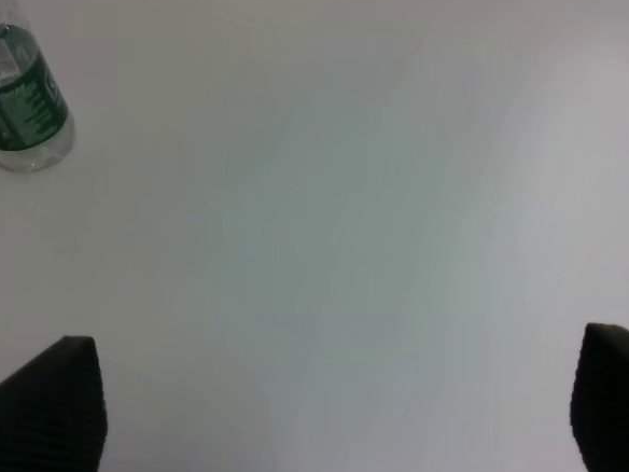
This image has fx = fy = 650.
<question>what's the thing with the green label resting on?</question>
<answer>It is on a plain, pale surface.</answer>
<question>farther from camera: pixel (441, 164) or pixel (392, 374)?</question>
<answer>Pixel (441, 164)</answer>
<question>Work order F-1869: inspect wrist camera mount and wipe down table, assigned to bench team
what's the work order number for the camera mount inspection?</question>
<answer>F-1869</answer>
<question>Estimate the real-world distance between pixel (441, 164) and the bottle near (17, 102). [centimeters]</question>
<answer>25.4 centimetres</answer>
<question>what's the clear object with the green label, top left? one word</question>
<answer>Bottle</answer>
<question>I want to know how far pixel (9, 262) is from the camera. [centimeters]</question>
<answer>37.2 centimetres</answer>
<question>Guess how far the bottle near (17, 102) is from the lens. [centimeters]</question>
<answer>34.6 centimetres</answer>
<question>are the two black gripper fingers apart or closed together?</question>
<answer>Apart</answer>
